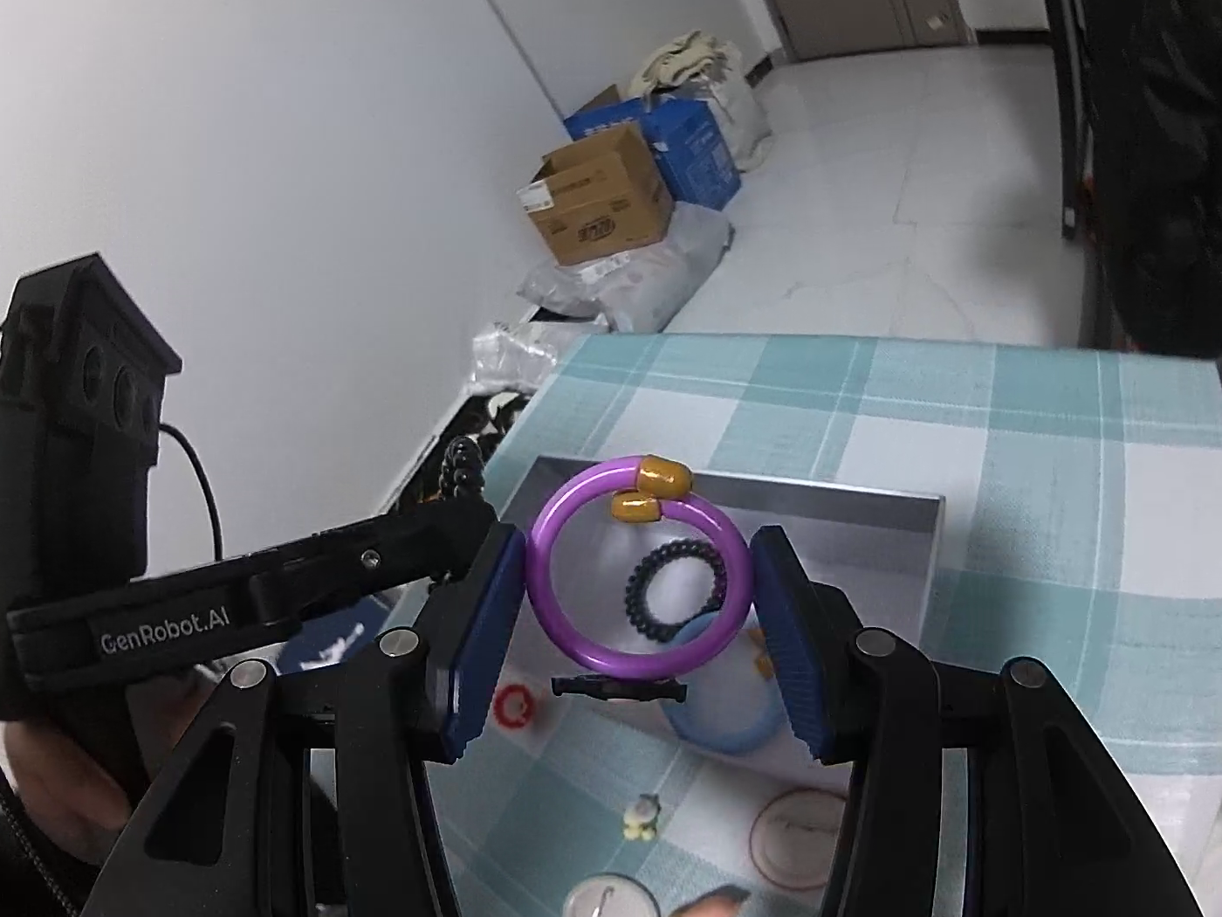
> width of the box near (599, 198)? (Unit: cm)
About 28.4 centimeters.
